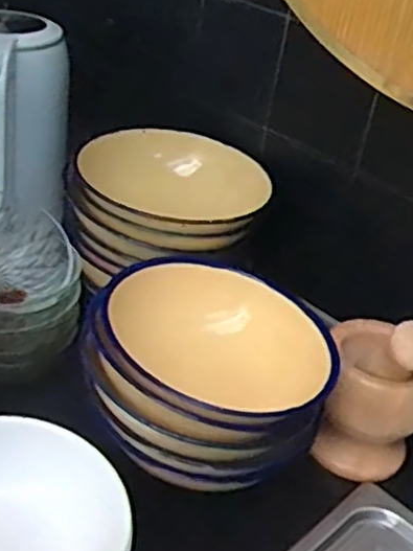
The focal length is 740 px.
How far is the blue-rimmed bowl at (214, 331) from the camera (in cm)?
60.0
